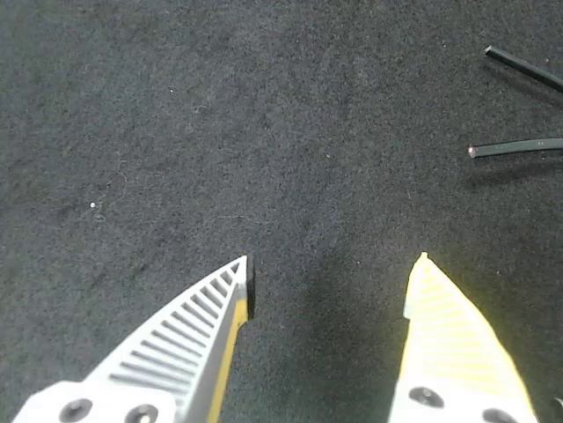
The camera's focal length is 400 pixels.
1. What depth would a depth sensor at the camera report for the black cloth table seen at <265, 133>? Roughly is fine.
18 cm
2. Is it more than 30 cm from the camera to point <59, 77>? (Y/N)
N
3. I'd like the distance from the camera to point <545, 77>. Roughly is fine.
19 cm
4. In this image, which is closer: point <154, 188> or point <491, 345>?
point <491, 345>
